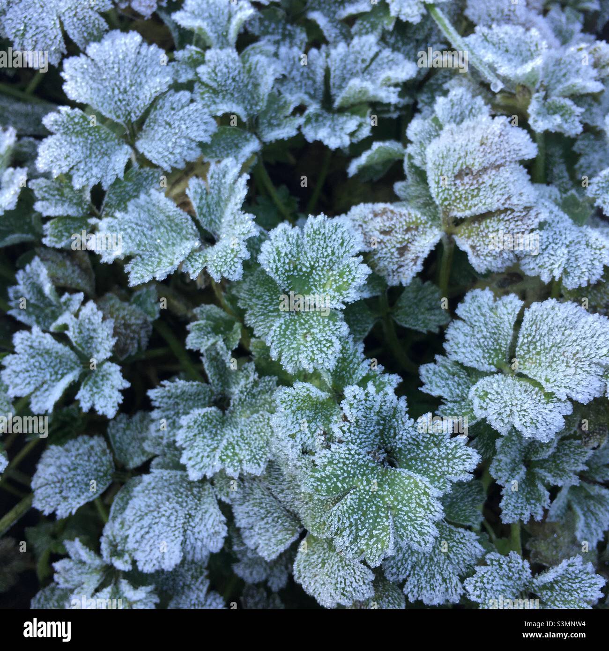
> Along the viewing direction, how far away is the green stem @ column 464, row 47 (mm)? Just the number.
327
